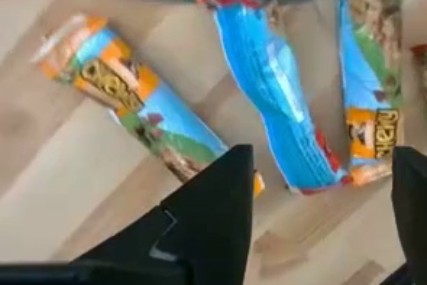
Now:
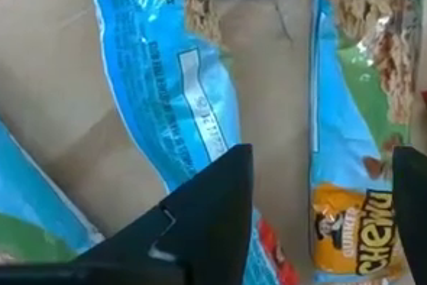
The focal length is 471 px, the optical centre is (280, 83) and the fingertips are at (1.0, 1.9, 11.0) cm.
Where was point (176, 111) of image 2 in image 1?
[265, 74]
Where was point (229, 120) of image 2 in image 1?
[294, 76]
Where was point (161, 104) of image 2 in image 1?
[257, 71]
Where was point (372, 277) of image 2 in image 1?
[385, 161]
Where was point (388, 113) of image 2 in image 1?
[385, 64]
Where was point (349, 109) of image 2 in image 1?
[362, 63]
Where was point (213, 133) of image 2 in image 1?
[286, 85]
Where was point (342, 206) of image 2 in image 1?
[363, 119]
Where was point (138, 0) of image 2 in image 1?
[240, 18]
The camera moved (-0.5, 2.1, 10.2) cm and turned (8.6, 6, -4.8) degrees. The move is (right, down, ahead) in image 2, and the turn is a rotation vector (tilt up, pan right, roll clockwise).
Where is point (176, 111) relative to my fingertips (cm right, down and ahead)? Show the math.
In image 1: (265, 74)
Lens distortion: small
Corrected for the turn = (265, 74) rotated by (-8.6, -6, 4.8) degrees = (213, 142)
Shift in x = 213 - 176 = 37 px
Pixels from centre = 213 - 280 = -67 px
Depth = (focal length × move right - pixels from centre × move ahead) / shift = (471 × (-0.5) - (-67) × 10.2) / 37 = (-235.5 - (-683.4)) / 37 = 447.9 / 37 = 12.1 cm
Right of the camera = (x - centre x) × depth / focal length = (176 - 280) × 12.1 / 471 = -2.7 cm
Down from the camera = (y - centre y) × depth / focal length = (111 - 83) × 12.1 / 471 = 0.7 cm
Offset = (right, down, depth) - fingertips = (-2.7, 0.7, 12.1) - (1.0, 1.9, 11.0) = (-3.7, -1.2, 1.1) cm
Between the fingers? maybe
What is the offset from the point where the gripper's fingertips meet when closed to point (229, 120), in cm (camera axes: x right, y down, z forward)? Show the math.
In image 1: (294, 76)
Lens distortion: small
Corrected for the turn = (294, 76) rotated by (-8.6, -6, 4.8) degrees = (242, 146)
Shift in y = 146 - 120 = 26 px
Pixels from centre = 146 - 83 = 63 px
Depth = (focal length × move down - pixels from centre × move ahead) / shift = (471 × 2.1 - 63 × 10.2) / 26 = (989.1 - 642.6) / 26 = 346.5 / 26 = 13.3 cm
Right of the camera = (x - centre x) × depth / focal length = (229 - 280) × 13.3 / 471 = -1.4 cm
Down from the camera = (y - centre y) × depth / focal length = (120 - 83) × 13.3 / 471 = 1.0 cm
Offset = (right, down, depth) - fingertips = (-1.4, 1.0, 13.3) - (1.0, 1.9, 11.0) = (-2.4, -0.9, 2.3) cm
Between the fingers? no
